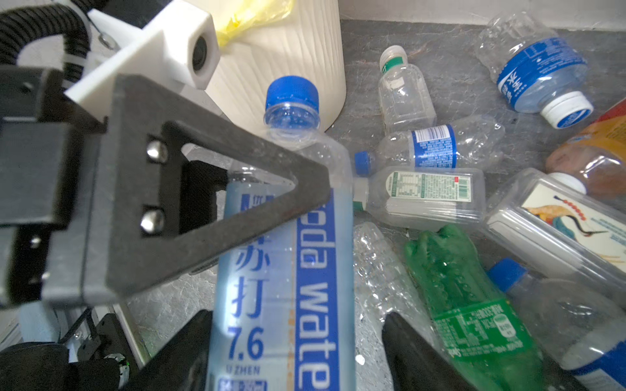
Of the green bottle at [490, 345] or the blue-capped bottle at [283, 315], which would a right-moving sweep hit last?
the green bottle
If the gripper were directly over the green bottle at [490, 345] but should be over the blue-capped bottle at [283, 315], which way should it shift to correct the error, left or right?
left
To focus on the green bottle at [490, 345] instead of the blue-capped bottle at [283, 315], should a photographer set the lens farther or nearer?
farther
